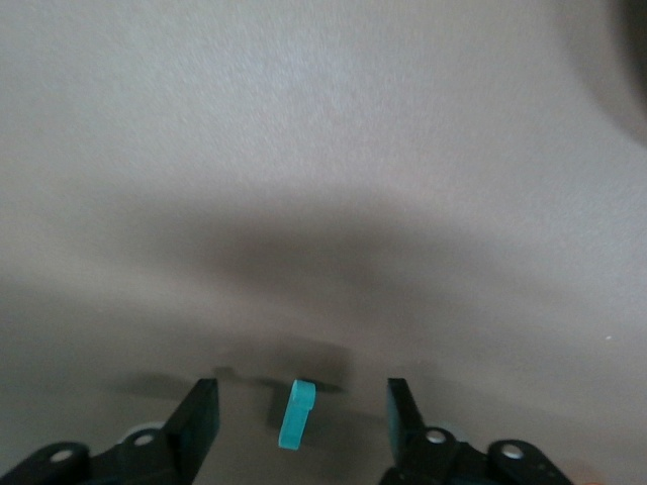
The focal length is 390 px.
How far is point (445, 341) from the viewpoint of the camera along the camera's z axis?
6.67 inches

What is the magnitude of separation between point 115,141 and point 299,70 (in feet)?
0.24

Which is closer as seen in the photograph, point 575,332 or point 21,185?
point 21,185

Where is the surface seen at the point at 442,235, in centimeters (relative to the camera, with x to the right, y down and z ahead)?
(4.7, -0.4, 16.0)

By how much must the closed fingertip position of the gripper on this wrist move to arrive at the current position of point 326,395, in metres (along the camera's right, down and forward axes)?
(0.010, 0.003, 0.007)

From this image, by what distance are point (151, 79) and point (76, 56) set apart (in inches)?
1.04

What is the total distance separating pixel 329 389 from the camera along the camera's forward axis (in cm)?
17.1

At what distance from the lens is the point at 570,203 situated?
0.527 ft

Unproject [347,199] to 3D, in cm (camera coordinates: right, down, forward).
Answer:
(0.8, -1.9, 15.5)

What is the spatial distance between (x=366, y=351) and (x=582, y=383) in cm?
10.3

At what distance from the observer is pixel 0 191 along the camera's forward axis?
0.15 meters

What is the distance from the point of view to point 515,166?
0.512 feet

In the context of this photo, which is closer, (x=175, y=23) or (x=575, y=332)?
(x=175, y=23)

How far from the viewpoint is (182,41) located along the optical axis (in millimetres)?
140

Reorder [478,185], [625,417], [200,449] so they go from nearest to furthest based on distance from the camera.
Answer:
[200,449], [478,185], [625,417]

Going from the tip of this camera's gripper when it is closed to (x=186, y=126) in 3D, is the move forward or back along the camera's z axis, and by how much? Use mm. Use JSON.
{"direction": "back", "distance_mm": 19}

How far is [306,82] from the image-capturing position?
0.476ft

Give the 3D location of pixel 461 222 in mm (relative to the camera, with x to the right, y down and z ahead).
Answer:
(55, -10, 159)

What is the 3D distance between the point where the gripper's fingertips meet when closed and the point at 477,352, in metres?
0.08

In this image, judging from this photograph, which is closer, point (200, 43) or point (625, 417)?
point (200, 43)

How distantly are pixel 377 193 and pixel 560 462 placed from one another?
0.520 ft

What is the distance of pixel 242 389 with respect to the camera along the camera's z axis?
168 millimetres

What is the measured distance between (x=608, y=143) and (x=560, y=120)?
2.3cm

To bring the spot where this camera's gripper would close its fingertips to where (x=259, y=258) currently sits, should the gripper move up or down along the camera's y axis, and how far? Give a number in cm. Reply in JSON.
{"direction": "up", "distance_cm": 5.8}

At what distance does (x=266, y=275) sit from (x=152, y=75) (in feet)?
0.28

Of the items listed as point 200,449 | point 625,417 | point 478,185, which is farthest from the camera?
point 625,417

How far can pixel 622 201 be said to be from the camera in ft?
0.53
